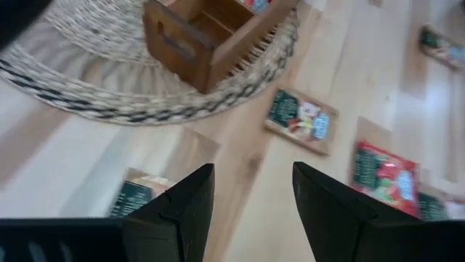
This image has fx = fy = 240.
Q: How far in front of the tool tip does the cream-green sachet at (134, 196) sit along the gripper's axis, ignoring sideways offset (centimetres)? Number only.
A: 6.4
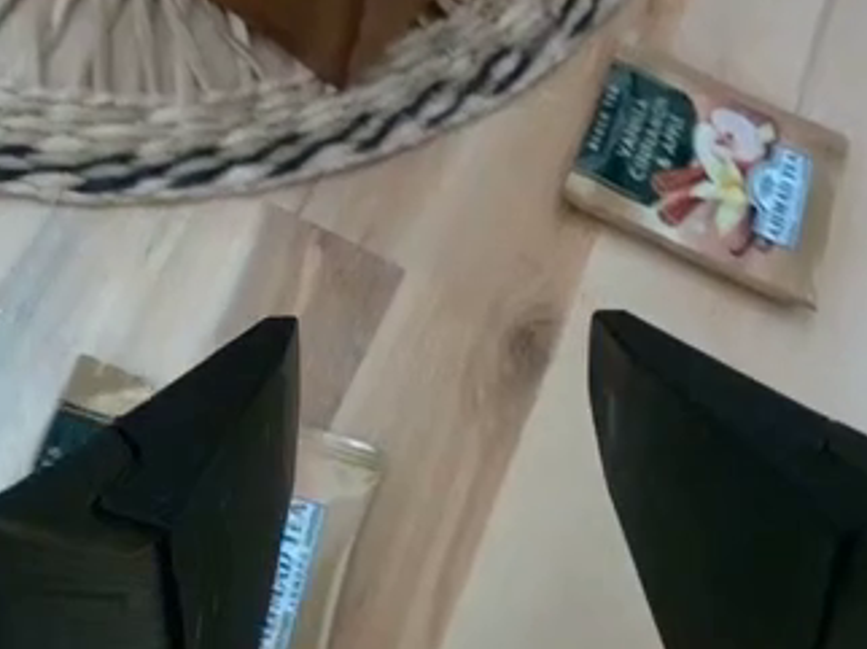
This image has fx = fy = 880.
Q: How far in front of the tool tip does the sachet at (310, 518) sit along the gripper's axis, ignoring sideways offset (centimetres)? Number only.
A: 6.5
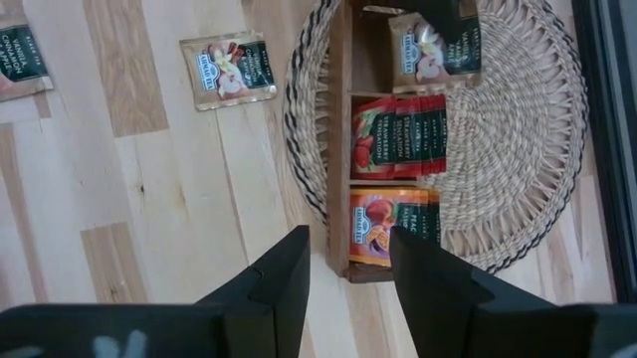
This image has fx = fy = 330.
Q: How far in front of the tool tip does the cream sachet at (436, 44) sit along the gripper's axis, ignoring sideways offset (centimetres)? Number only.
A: 19.8
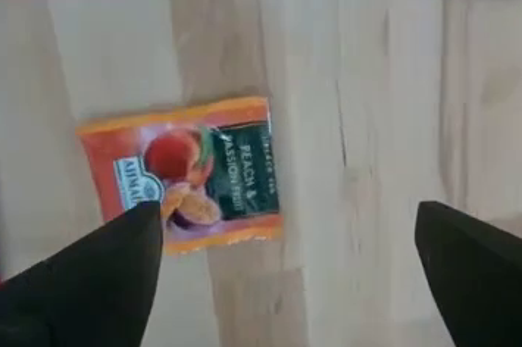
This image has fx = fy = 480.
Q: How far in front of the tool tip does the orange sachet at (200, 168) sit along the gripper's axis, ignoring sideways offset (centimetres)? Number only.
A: 8.7
